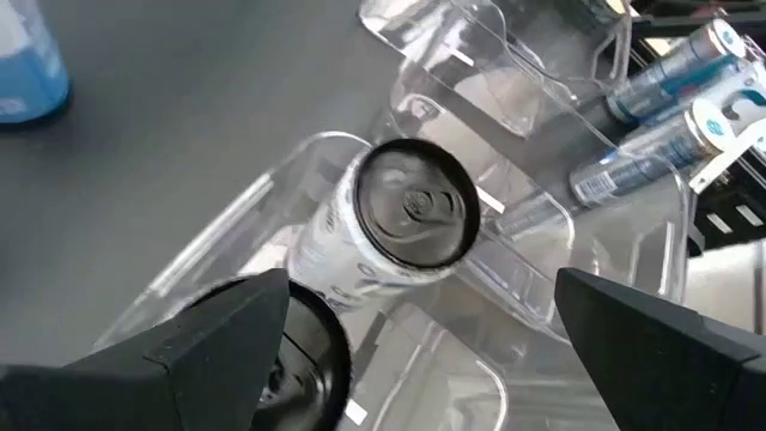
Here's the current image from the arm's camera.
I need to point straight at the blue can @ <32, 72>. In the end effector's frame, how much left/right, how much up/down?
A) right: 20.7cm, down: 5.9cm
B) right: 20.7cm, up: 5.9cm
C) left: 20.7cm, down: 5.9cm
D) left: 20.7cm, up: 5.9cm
D) left: 20.7cm, up: 5.9cm
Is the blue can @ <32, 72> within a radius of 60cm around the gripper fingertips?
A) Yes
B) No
A) Yes
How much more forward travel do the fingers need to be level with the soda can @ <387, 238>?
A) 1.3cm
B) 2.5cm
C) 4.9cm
B) 2.5cm
